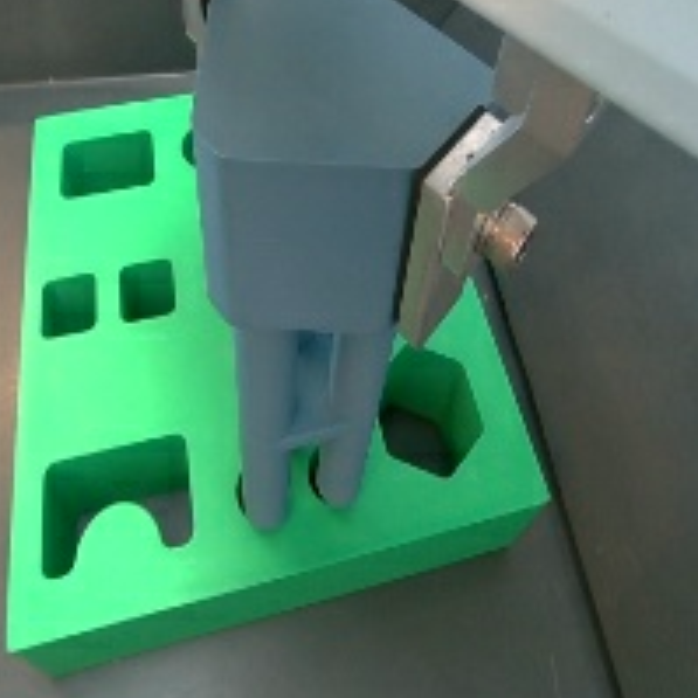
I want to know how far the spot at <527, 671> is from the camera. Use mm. 271 millimetres.
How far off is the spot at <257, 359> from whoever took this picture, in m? 0.153 metres.
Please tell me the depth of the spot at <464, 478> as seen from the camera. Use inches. 9.9 inches.
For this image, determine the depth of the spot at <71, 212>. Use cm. 28.5 centimetres.
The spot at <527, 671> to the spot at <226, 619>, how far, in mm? 143 millimetres.
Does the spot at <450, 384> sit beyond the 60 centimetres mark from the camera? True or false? False.
